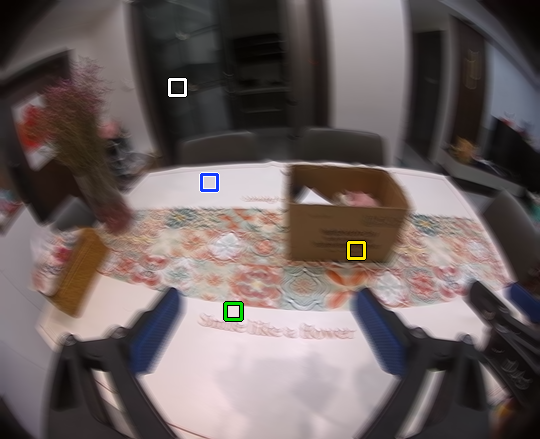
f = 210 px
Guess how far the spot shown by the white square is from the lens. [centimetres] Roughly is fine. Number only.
136
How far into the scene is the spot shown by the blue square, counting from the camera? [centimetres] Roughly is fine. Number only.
73
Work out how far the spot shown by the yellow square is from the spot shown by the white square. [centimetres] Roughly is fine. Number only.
185
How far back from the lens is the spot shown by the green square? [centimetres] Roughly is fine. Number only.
37
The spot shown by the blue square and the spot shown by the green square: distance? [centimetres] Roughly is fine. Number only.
51
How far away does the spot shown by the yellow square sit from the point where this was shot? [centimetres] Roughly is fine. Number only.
40
